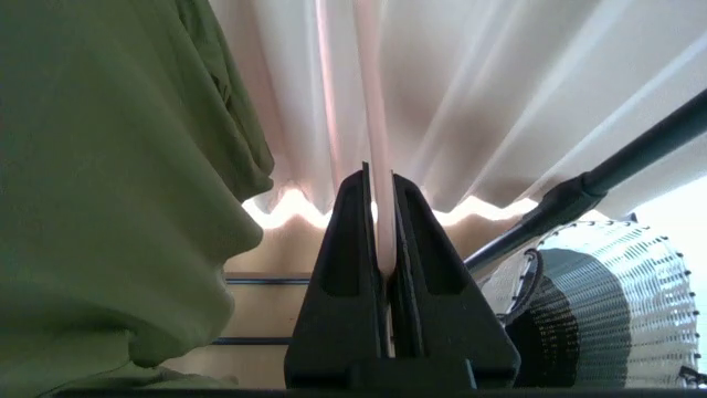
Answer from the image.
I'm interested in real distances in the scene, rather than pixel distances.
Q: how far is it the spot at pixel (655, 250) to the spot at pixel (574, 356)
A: Approximately 13.2 inches.
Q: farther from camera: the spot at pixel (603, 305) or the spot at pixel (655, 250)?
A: The spot at pixel (603, 305).
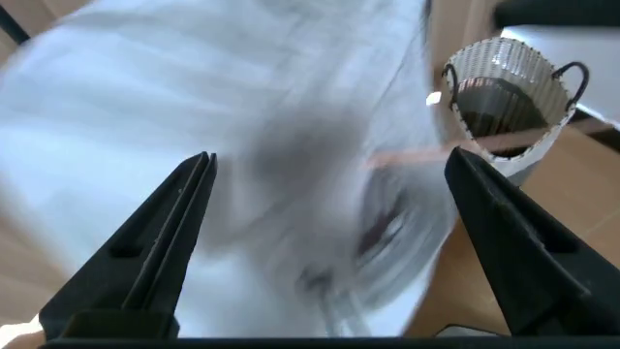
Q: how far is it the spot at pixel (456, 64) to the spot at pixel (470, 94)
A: Approximately 6.0 inches.
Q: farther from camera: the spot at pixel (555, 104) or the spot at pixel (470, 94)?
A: The spot at pixel (470, 94).
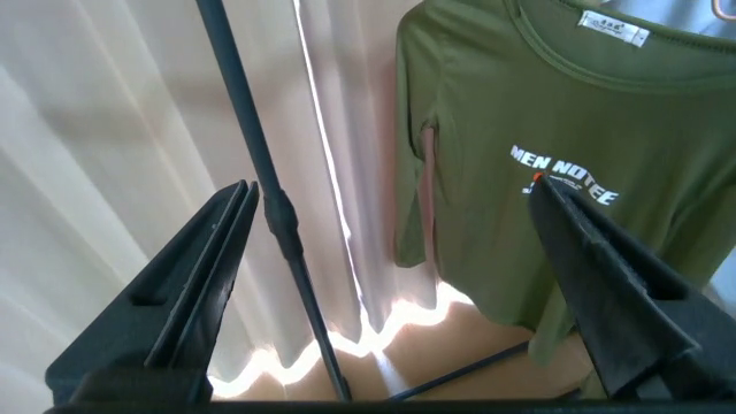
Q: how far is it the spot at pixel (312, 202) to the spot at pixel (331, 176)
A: Approximately 2.6 inches.
